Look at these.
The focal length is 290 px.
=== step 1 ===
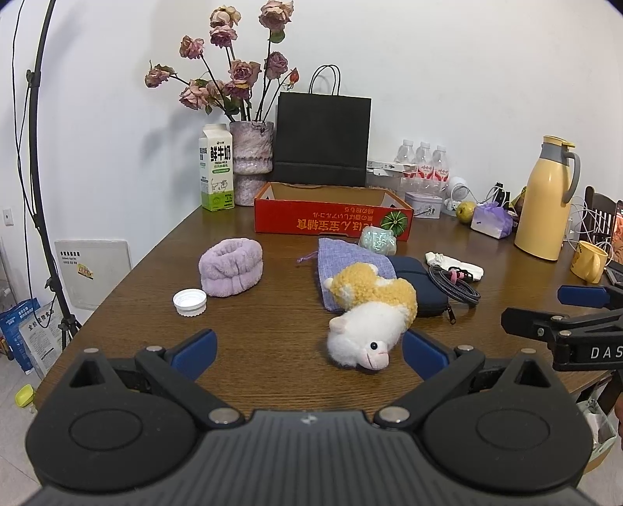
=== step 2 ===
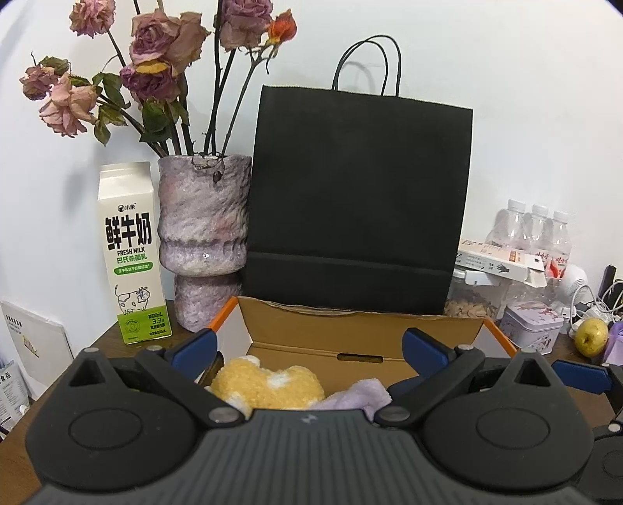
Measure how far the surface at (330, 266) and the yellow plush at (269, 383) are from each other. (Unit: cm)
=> Somewhere around 15.7 cm.
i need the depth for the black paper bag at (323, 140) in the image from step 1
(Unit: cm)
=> I'd estimate 73.8 cm.
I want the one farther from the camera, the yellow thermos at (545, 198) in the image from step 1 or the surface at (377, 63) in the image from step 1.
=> It's the surface at (377, 63) in the image from step 1.
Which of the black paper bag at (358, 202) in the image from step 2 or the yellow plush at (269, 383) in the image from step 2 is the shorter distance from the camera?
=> Looks like the yellow plush.
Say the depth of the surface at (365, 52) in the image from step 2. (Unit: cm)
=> About 35.5 cm from the camera.
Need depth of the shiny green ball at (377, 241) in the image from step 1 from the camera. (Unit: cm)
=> Its depth is about 45.1 cm.
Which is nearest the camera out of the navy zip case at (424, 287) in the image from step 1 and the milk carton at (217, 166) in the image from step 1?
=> Closer: the navy zip case
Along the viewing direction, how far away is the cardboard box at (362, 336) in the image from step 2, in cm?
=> 34.5 cm from the camera.
